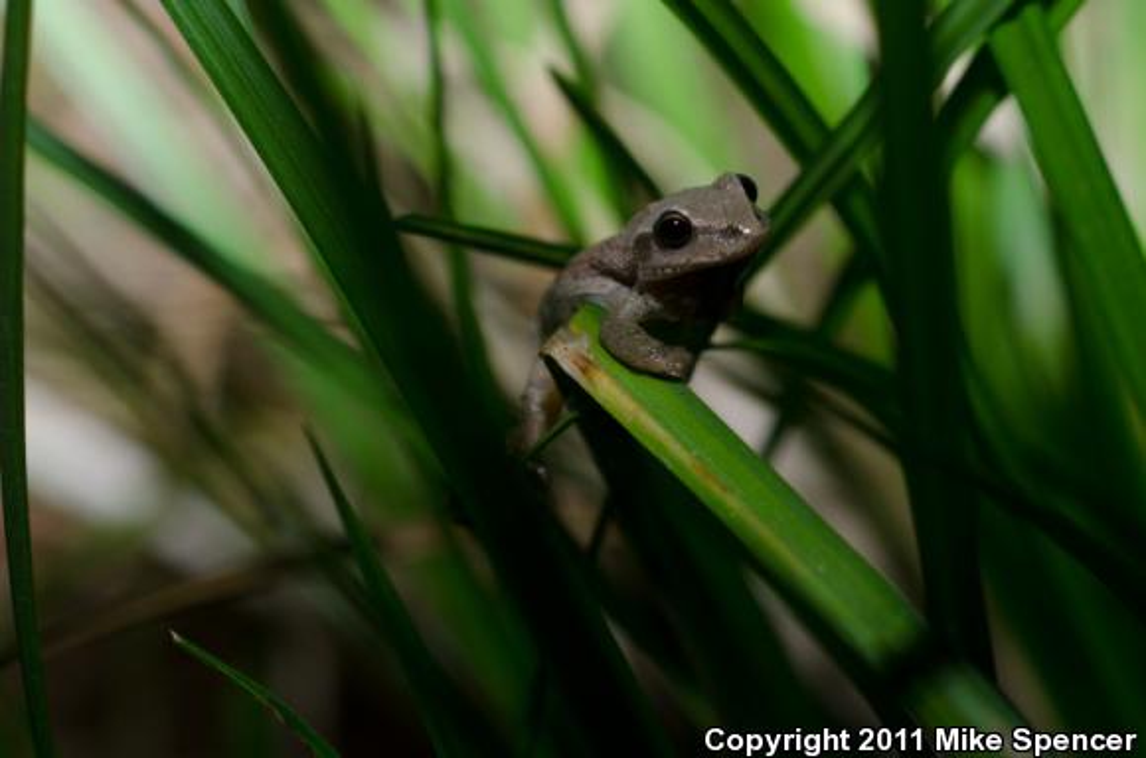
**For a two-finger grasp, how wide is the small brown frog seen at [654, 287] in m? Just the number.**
0.011

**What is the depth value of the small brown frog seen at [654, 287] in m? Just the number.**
0.143

